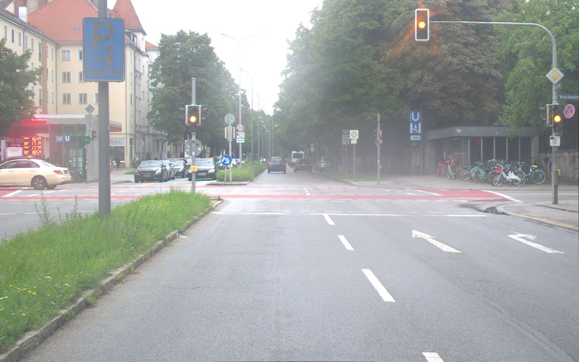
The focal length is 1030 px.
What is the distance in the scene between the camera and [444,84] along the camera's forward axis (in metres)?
70.2

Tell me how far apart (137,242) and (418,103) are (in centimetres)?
6012

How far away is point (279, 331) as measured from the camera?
8992mm

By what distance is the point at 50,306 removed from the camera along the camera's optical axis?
341 inches

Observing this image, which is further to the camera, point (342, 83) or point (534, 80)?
point (342, 83)

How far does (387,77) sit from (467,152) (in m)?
12.3

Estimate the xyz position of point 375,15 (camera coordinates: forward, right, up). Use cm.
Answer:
(7602, 647, 1183)

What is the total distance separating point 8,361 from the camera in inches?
277

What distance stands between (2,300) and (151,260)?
21.2ft

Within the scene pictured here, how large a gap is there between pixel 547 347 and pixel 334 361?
6.16ft

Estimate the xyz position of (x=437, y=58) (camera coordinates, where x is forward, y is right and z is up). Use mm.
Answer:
(71735, 10430, 8233)

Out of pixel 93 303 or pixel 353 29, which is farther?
pixel 353 29

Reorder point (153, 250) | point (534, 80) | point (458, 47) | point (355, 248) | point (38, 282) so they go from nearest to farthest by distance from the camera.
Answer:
point (38, 282) < point (153, 250) < point (355, 248) < point (534, 80) < point (458, 47)

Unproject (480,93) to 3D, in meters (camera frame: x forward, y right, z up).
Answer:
(71.53, 13.35, 5.78)

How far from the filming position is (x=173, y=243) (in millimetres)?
16804

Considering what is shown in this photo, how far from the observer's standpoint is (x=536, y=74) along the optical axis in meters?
50.4

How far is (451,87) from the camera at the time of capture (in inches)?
2751

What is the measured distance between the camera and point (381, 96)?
70481 millimetres

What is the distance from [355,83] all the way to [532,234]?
169 feet

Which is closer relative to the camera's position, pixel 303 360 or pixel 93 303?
pixel 303 360

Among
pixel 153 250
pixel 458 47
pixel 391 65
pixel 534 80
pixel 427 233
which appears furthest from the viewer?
pixel 391 65

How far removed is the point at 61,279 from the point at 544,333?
451cm

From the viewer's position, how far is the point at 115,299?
35.9 ft
